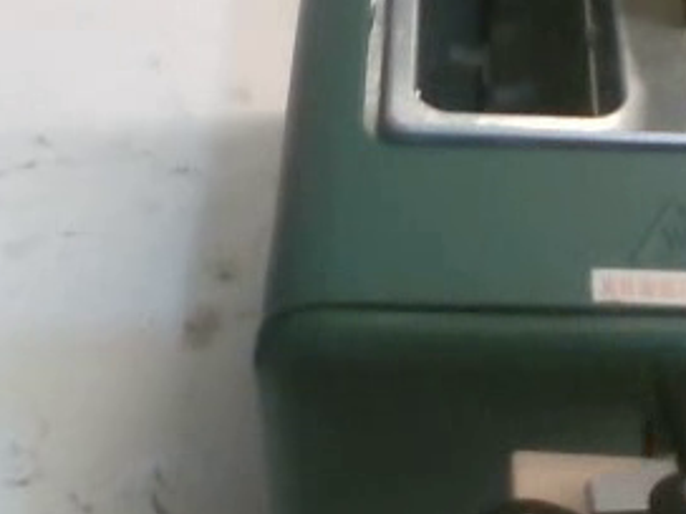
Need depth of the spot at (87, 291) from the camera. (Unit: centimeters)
It's about 43.2 centimeters away.
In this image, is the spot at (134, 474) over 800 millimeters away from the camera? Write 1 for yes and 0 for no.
0
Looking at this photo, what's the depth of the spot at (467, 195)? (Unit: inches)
Approximately 9.2 inches.
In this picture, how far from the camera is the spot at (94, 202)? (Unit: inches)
17.9 inches from the camera.
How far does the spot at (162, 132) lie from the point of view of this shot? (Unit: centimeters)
Roughly 47.5 centimeters from the viewpoint.
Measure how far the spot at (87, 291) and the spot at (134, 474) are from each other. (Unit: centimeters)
Close to 6.4 centimeters.
